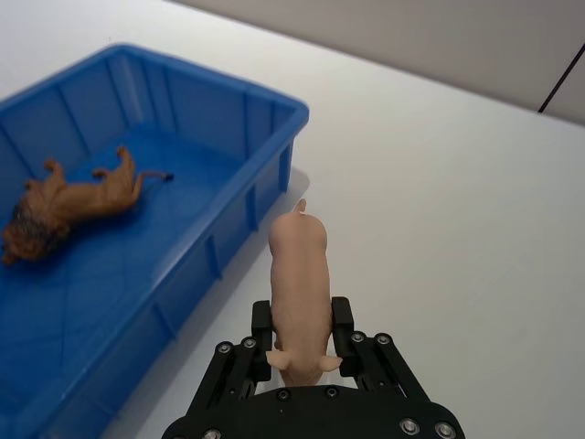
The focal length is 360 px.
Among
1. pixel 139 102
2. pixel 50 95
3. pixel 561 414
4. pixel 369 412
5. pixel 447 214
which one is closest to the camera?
pixel 369 412

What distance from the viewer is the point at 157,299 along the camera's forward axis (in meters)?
0.163

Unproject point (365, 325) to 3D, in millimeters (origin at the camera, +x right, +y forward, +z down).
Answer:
(47, 230, 67)

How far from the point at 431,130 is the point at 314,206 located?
0.168m

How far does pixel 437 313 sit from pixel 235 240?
14.3cm

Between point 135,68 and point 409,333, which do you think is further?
point 135,68

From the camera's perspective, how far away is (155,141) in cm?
32.4

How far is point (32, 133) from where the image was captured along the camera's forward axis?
251 millimetres

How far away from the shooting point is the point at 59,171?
9.77 inches

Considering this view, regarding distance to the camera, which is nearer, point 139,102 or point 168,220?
point 168,220

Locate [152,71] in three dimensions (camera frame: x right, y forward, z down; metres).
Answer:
(-0.114, 0.293, -0.121)

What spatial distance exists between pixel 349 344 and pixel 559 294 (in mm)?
195

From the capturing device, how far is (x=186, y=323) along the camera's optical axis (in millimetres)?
221

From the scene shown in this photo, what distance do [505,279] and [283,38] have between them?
0.397 metres

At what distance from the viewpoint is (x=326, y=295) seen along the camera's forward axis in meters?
0.165

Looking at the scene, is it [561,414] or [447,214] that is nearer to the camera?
[561,414]

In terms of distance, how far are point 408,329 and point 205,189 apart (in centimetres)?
18.3

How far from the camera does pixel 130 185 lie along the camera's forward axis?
0.260m

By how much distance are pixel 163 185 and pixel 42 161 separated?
86mm

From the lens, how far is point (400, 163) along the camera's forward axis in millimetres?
334

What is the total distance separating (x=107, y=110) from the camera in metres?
0.301

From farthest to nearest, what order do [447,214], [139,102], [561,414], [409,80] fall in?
1. [409,80]
2. [139,102]
3. [447,214]
4. [561,414]

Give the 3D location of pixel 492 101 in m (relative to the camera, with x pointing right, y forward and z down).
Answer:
(0.231, 0.410, -0.135)
